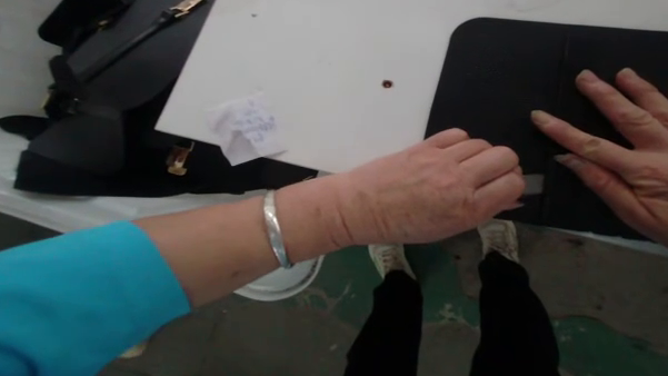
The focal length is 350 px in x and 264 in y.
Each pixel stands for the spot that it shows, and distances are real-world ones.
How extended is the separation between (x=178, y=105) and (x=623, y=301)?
121.2 cm

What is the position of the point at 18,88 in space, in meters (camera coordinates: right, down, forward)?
(-0.546, -0.237, 0.653)

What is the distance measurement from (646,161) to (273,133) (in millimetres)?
253

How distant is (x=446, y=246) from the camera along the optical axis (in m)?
1.098

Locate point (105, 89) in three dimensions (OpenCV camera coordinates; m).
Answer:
(-0.263, -0.154, 0.422)

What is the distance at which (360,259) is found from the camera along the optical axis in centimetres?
112.5

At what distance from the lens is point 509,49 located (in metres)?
0.232

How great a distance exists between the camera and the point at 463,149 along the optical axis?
21.5cm

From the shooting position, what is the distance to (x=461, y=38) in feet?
0.772

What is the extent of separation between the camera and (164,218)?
0.220 meters

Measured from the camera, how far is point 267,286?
0.371 m

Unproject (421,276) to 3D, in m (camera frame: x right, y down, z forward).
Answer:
(0.255, 0.311, 1.107)

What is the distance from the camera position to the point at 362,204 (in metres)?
0.228

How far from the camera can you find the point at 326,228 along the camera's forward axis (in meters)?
0.227
